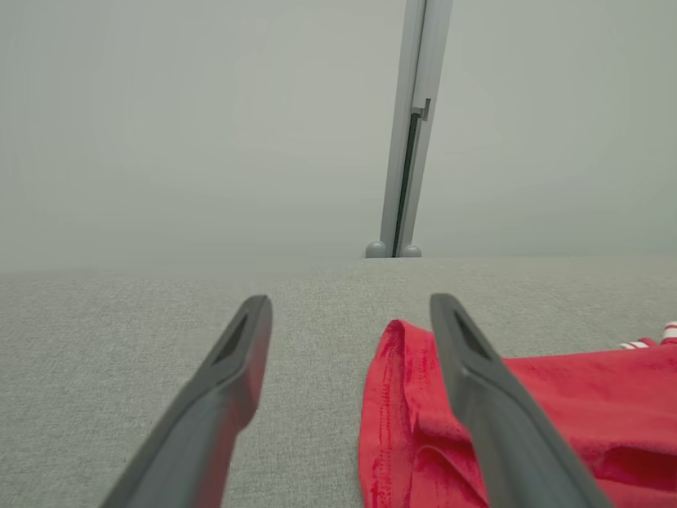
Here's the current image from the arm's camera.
i need the depth for point 443,125
I need it in cm. Answer in a sentence.
Answer:
Point 443,125 sits 69.1 centimeters from the camera.
Tell me how far it is between point 443,125 and point 130,151. I need it in cm. Tell me briefly.
Answer:
Straight-line distance, point 443,125 to point 130,151: 52.2 centimeters.
From where this photo was taken, how far away is point 657,131? I need it in cm. Answer in a sentence.
Answer:
Point 657,131 is at a depth of 72.5 centimeters.
Measure the straight-line distance from point 647,65 to point 581,52. I need it in cm. Answer in a sentence.
Answer:
The Euclidean distance from point 647,65 to point 581,52 measures 13.6 centimeters.
How far off is point 130,151 from whoever took this picture? I need it in cm. Answer in a sentence.
Answer:
The depth of point 130,151 is 67.3 centimeters.
